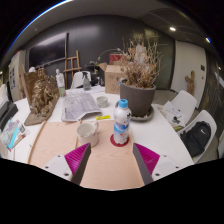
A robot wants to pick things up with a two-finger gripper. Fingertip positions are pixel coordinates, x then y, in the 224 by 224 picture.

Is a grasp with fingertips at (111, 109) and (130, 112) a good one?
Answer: No

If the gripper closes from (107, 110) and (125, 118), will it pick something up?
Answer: No

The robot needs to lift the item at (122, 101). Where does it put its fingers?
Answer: [[112, 107], [132, 112]]

